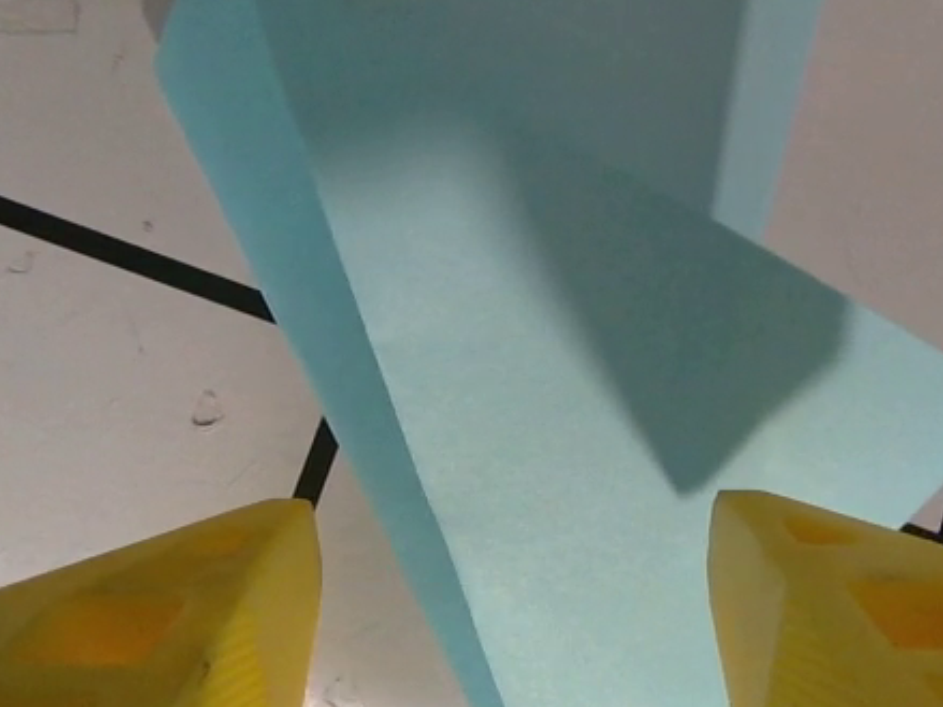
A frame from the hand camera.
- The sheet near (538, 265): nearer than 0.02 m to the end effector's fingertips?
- No.
